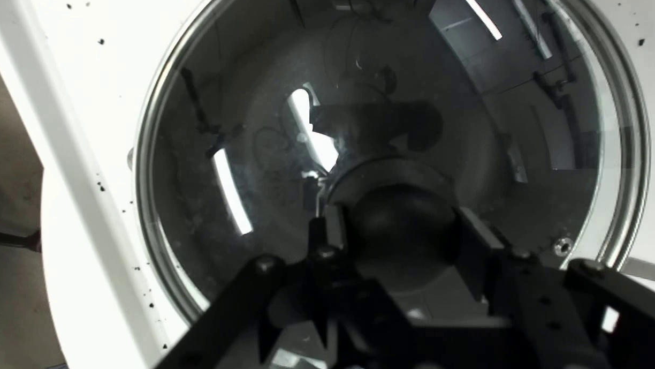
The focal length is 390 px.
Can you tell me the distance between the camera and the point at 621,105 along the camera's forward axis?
0.195 metres

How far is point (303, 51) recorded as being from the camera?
0.948 ft

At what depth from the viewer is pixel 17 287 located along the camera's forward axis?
1.238 m

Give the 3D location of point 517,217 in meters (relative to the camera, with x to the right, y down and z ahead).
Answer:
(0.123, 0.021, 0.256)

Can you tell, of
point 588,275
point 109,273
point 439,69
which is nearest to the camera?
point 588,275

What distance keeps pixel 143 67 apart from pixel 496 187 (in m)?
0.280

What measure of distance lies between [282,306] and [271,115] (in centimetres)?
20.6

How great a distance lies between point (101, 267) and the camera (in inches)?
13.66

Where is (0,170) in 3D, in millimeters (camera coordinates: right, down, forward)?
(-938, -40, 1120)

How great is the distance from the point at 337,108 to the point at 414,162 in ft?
0.442

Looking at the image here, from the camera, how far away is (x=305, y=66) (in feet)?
0.961

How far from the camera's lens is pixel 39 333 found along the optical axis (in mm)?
1287

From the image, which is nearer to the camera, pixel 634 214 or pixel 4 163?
pixel 634 214

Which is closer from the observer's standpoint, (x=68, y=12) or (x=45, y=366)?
(x=68, y=12)

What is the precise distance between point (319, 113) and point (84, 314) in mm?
311

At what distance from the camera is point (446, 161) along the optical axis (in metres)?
0.298

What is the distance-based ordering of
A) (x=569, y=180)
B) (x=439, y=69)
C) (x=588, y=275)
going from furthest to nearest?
(x=439, y=69)
(x=569, y=180)
(x=588, y=275)

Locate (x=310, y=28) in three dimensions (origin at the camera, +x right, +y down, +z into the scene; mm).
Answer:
(-12, -112, 281)

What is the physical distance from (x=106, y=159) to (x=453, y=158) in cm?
28.5

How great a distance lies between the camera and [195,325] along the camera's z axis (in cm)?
9.4

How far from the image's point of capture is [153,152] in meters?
0.236

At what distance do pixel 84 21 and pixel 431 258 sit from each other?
0.308 meters

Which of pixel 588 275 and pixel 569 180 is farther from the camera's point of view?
pixel 569 180
